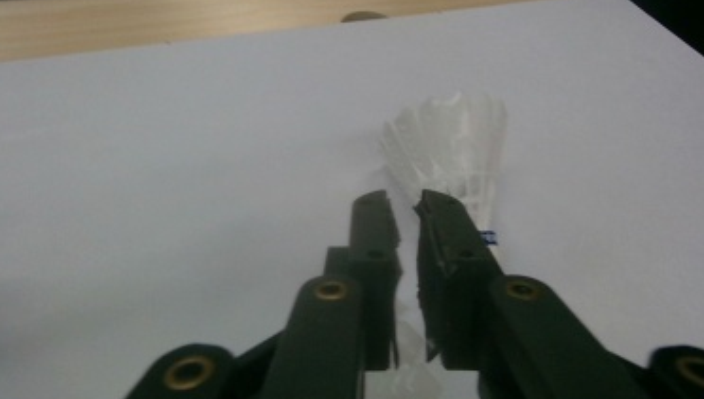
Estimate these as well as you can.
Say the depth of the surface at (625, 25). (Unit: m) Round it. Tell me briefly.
Maybe 0.35 m.

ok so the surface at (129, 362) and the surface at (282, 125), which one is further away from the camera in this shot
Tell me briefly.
I'd go with the surface at (282, 125).

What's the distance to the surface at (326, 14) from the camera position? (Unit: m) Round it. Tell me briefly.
Maybe 0.34 m.

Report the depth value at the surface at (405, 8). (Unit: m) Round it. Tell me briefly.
Maybe 0.36 m.

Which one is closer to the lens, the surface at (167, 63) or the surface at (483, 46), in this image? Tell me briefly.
Closer: the surface at (167, 63)

